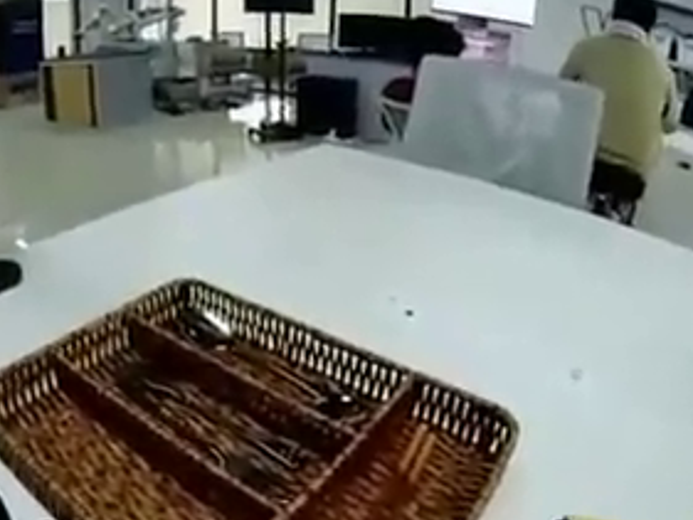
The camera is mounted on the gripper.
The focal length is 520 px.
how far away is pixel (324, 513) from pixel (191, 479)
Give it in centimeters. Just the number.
9.4

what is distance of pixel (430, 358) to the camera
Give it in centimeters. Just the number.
51.3

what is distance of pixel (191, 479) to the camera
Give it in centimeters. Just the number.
31.7

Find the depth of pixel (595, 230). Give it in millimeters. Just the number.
907

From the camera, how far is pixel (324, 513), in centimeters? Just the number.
32.3

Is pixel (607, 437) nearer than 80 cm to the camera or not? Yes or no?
Yes

